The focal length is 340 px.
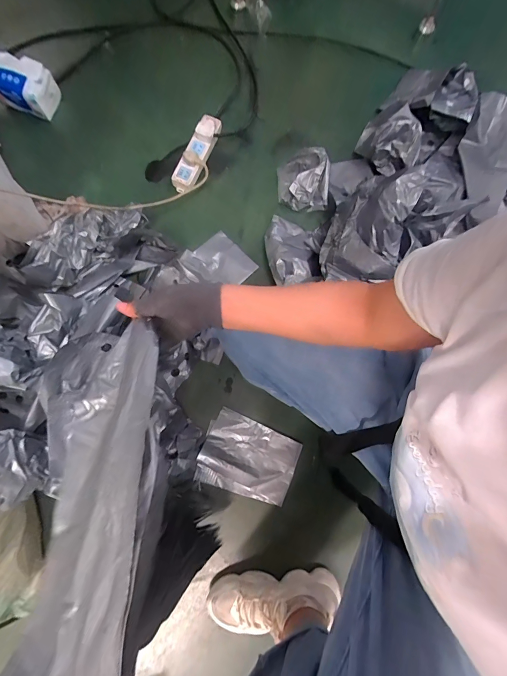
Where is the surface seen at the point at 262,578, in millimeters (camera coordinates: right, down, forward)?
(19, 509, 710)

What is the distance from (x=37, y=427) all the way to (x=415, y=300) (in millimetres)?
682

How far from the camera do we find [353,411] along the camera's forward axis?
52.1 cm

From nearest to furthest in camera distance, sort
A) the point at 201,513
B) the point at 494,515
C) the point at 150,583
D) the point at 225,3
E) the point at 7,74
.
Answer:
the point at 494,515 → the point at 150,583 → the point at 201,513 → the point at 7,74 → the point at 225,3

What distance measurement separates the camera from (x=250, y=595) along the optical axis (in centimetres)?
66.6

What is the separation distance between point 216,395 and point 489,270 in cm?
64.7

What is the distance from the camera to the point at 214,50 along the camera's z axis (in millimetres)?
984

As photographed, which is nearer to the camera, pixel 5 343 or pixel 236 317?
pixel 236 317

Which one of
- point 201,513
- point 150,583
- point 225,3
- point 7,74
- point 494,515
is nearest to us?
point 494,515

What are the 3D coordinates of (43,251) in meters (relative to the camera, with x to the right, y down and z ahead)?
(-0.461, -0.190, 0.736)

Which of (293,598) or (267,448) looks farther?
(267,448)

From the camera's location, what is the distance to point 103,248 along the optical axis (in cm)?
79.7

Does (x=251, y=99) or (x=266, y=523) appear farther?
(x=251, y=99)

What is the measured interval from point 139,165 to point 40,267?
0.44 meters

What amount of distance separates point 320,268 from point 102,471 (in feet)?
1.99

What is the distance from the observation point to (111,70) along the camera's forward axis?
966 millimetres

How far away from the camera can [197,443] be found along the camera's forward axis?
755 mm

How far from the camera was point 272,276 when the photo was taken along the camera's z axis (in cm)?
85.5

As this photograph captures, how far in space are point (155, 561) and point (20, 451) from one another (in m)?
0.35

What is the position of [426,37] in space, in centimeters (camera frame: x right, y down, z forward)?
(51.0, -88.8, 99.1)

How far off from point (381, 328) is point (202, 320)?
0.751 ft

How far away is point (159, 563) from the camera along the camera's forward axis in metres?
0.42

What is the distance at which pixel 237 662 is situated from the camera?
27.14 inches
